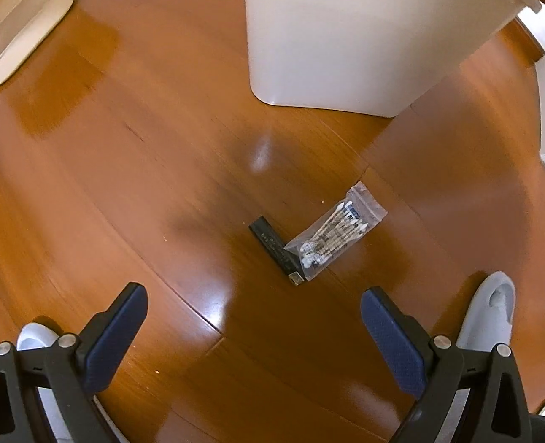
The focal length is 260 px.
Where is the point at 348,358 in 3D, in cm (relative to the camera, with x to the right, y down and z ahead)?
(10.1, 17.7, 29.3)

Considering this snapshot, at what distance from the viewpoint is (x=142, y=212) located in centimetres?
28.4

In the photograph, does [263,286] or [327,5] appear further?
[263,286]

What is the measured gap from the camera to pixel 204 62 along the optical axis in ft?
1.017

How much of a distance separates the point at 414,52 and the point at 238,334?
0.339 metres

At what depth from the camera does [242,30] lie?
0.322m

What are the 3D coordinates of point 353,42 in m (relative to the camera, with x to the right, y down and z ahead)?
(0.069, -0.142, 0.165)

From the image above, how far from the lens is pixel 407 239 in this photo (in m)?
0.315

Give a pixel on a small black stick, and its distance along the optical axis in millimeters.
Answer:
(275,250), 283 millimeters

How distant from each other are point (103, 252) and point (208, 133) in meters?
0.200

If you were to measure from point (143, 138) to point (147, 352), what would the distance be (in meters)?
0.274

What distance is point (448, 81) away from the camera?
35.7cm

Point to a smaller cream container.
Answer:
[3, 24]

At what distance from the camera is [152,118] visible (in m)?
0.295

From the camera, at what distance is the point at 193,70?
1.008 feet

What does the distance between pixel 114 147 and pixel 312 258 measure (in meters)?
0.287

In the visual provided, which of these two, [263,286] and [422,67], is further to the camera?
[263,286]

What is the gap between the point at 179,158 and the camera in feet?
0.966
